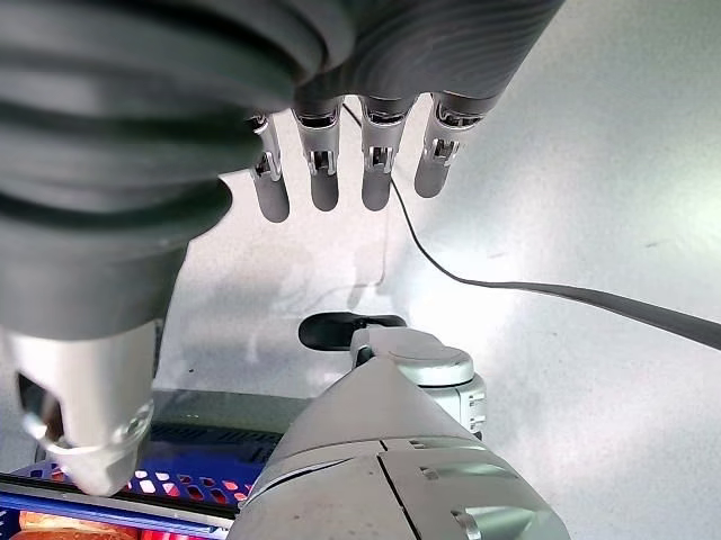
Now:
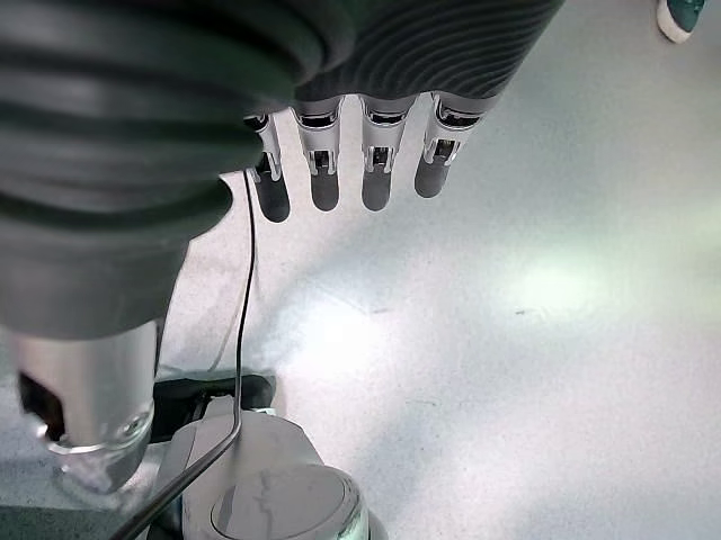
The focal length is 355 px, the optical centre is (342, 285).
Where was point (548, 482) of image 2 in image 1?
[684, 406]
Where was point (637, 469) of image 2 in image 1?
out of view
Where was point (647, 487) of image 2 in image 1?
out of view
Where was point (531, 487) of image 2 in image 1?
[665, 411]
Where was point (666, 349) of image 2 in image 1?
out of view
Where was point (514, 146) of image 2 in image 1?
[636, 70]
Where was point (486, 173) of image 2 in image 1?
[603, 106]
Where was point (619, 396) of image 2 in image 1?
out of view
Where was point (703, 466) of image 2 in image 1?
out of view
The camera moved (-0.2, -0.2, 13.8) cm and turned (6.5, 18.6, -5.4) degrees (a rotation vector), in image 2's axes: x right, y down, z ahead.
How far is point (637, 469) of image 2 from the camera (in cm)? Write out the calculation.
Same point in image 1: out of view, so can't triangulate
Depth: about 68.4 cm
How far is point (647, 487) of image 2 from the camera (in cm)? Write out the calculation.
Same point in image 1: out of view, so can't triangulate
Depth: about 68.7 cm
